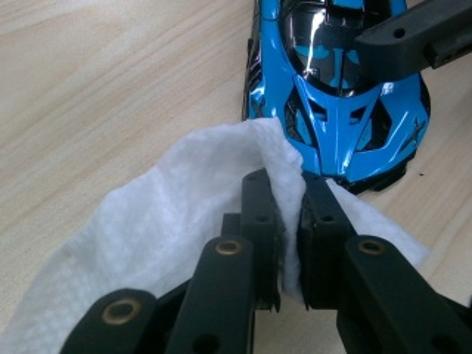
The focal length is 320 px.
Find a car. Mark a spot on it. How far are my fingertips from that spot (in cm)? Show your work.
Where the fingertips would meet: pixel (276, 198), depth: about 11.4 cm
Car: pixel (354, 120), depth: about 11.2 cm
Forward = object depth - fingertip depth = 11.2 - 11.4 = -0.2 cm
Right of the fingertips: about 2.7 cm
Down from the fingertips: about -2.7 cm
Total distance = sqrt(forward^2 + right^2 + down^2) = sqrt((-0.2)^2 + 2.7^2 + (-2.7)^2) = 3.8 cm
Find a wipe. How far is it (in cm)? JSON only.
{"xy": [134, 247], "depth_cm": 8.8}
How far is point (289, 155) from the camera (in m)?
0.087
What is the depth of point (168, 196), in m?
0.094
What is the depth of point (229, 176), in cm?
9.4
